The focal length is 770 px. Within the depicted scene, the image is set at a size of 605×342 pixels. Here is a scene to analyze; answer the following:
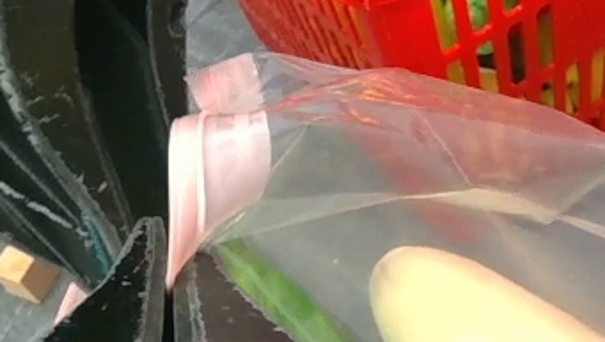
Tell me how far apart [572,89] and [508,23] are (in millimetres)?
87

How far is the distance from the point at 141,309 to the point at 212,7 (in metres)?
0.603

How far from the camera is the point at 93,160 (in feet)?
0.575

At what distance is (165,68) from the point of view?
0.190 meters

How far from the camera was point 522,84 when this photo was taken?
1.206 feet

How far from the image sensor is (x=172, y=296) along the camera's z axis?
10.5 centimetres

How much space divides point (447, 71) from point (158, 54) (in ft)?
0.581

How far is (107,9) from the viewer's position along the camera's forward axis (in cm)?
18.2

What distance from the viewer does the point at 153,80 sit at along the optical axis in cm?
18.8

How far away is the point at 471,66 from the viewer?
1.110 feet

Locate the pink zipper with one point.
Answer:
(212, 171)

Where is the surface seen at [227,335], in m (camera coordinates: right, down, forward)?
(-0.009, 0.019, 0.089)

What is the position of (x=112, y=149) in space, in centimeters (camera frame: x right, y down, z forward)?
(-5.3, -0.6, 20.7)

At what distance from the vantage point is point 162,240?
0.128 m
